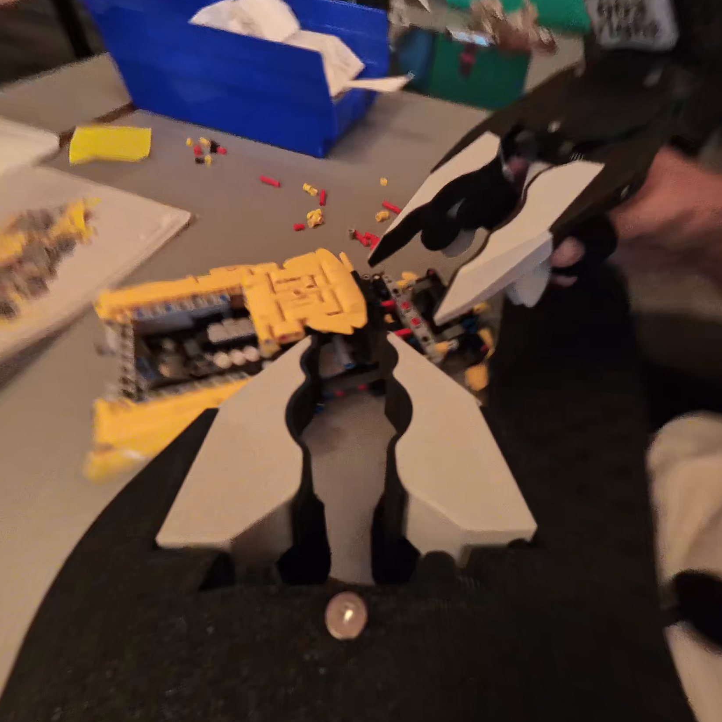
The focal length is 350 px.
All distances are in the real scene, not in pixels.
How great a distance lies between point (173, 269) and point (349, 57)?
1.335 feet

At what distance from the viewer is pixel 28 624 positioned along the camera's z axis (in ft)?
0.49

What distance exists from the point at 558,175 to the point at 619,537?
186mm

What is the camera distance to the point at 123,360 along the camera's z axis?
18.6 cm

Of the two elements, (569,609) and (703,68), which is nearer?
(569,609)

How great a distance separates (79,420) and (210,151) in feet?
1.13

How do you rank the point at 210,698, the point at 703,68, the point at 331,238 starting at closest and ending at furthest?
the point at 210,698
the point at 703,68
the point at 331,238

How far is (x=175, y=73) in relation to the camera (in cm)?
40.6

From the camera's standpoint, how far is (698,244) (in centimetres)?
21.3

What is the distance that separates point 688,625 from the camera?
0.17 m

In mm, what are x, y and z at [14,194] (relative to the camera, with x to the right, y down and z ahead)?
(-324, -154, 325)

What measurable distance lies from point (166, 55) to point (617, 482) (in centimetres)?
57.3

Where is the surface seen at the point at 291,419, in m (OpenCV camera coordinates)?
(-0.018, 0.015, 0.091)

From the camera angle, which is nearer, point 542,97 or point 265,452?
point 265,452

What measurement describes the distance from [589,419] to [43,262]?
1.370 ft

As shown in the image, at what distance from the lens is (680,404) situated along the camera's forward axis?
0.34m

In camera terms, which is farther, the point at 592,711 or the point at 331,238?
the point at 331,238

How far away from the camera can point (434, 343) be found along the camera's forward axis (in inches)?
9.51

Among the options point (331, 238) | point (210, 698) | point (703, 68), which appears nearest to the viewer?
point (210, 698)

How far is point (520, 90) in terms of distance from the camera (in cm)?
66.9

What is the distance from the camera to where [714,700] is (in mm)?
158

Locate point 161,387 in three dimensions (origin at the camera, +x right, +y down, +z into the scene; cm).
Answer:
(-10.9, 1.5, 18.8)

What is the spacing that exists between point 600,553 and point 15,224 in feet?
1.45
